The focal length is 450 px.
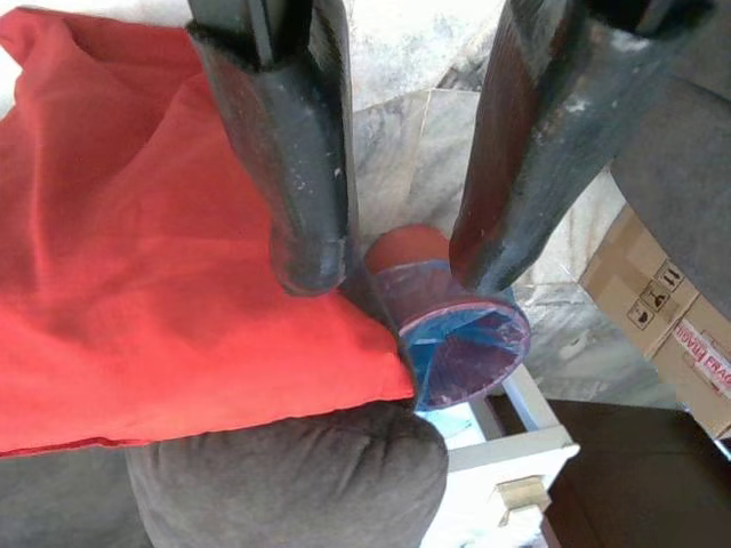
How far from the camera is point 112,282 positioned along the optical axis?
0.873ft

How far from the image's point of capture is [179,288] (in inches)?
10.97

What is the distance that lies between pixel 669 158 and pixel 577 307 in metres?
0.57

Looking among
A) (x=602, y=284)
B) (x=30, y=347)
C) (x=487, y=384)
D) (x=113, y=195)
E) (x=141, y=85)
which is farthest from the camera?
(x=602, y=284)

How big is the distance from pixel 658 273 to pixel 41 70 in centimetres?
100.2

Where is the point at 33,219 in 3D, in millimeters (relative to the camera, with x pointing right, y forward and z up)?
(-203, 272, 36)

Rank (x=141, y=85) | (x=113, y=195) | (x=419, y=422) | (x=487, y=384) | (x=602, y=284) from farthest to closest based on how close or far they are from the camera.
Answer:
(x=602, y=284) → (x=487, y=384) → (x=141, y=85) → (x=419, y=422) → (x=113, y=195)

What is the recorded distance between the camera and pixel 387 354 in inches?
12.83

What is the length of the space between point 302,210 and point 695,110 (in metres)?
0.75

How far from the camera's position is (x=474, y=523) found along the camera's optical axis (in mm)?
1040

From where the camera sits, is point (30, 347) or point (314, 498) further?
point (314, 498)

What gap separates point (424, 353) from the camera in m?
0.78

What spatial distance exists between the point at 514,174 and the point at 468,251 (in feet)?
0.09

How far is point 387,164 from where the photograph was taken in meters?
0.78

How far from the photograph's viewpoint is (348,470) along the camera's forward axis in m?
0.33

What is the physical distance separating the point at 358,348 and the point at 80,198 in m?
0.21

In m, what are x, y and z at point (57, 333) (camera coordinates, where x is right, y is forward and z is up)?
(-0.170, 0.246, -0.030)

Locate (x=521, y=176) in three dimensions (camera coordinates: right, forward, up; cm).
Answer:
(2.2, 6.4, 1.5)

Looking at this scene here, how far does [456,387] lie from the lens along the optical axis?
82.9 centimetres

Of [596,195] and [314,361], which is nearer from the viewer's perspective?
[314,361]

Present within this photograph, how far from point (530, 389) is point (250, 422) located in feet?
2.69

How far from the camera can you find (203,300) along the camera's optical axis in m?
0.28

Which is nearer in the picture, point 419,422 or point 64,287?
point 64,287
